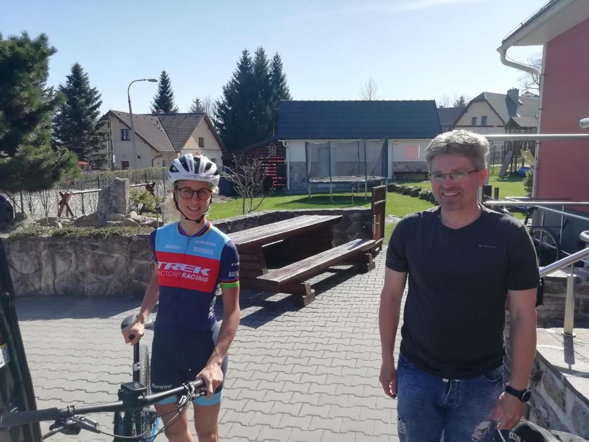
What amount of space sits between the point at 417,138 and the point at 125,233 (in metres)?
26.5

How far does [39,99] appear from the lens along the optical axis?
1145cm

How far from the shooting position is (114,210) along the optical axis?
9625mm

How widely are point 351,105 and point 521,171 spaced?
11.9 metres

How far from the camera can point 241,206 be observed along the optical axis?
18828mm

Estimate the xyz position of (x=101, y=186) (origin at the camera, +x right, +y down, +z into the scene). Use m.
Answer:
(-8.40, -1.49, 20.98)

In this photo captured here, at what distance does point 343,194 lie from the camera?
22.2m

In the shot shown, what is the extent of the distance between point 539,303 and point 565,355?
23.2 inches

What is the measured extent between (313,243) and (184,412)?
20.9 feet

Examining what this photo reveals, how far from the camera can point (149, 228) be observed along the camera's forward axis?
7234mm

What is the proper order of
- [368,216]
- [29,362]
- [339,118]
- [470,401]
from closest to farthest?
1. [470,401]
2. [29,362]
3. [368,216]
4. [339,118]

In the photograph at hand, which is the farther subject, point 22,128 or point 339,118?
point 339,118

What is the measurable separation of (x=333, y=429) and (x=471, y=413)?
5.34ft

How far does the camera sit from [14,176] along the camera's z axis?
1066cm

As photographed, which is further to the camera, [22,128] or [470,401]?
[22,128]

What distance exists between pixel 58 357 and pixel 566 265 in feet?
15.6

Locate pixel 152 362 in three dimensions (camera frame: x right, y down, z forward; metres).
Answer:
(-0.78, 0.78, 2.65)

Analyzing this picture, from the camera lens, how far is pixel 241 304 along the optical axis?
6586 mm

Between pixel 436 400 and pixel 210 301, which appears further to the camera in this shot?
pixel 210 301

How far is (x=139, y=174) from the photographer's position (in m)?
26.5

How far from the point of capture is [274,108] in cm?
4906

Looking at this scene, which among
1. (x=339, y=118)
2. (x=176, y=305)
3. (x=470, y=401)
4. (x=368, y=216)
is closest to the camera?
(x=470, y=401)

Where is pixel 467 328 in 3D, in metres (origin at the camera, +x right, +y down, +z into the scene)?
(0.77, 0.48, 2.14)
